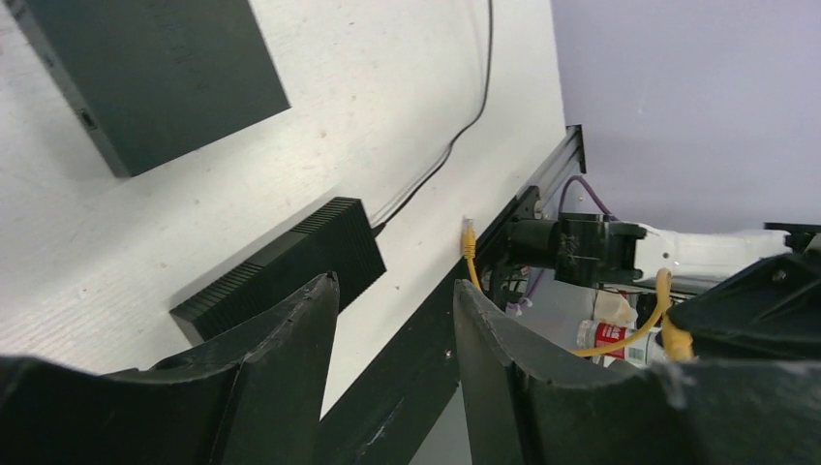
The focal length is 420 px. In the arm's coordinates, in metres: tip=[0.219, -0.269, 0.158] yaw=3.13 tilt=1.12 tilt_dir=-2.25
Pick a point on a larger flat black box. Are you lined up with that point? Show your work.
Larger flat black box: pixel (155, 73)
Where the gripper would land if it went straight down: (196, 249)
Offset right in the picture ≈ -0.027 m
Offset up in the picture ≈ 0.089 m
Picture right, in the arm's axes = (cos(yaw), sin(yaw)) = (cos(3.13), sin(3.13)) = (-1.000, 0.012)
Picture up, in the arm's axes = (-sin(yaw), cos(yaw)) = (-0.012, -1.000)
Move = offset right × picture right + offset up × picture up = -0.027 × (-1.000, 0.012) + 0.089 × (-0.012, -1.000) = (0.026, -0.089) m
New position = tip + move = (0.219, -0.269) + (0.026, -0.089) = (0.245, -0.358) m
Distance to move = √(0.026² + (-0.089)²) = 0.093 m
Lined up (within 0.02 m)? 0.093 ≥ 0.02, so no
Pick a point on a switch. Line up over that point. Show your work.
Switch: pixel (290, 266)
Where the gripper would land if it went straight down: (196, 249)
Offset right in the picture ≈ 0.046 m
Offset up in the picture ≈ -0.013 m
Picture right, in the arm's axes = (cos(yaw), sin(yaw)) = (cos(3.13), sin(3.13)) = (-1.000, 0.012)
Picture up, in the arm's axes = (-sin(yaw), cos(yaw)) = (-0.012, -1.000)
Move = offset right × picture right + offset up × picture up = 0.046 × (-1.000, 0.012) + (-0.013) × (-0.012, -1.000) = (-0.046, 0.014) m
New position = tip + move = (0.219, -0.269) + (-0.046, 0.014) = (0.173, -0.255) m
Distance to move = √((-0.046)² + 0.014²) = 0.048 m
Already lined up (within 0.02 m)? 0.048 ≥ 0.02, so no
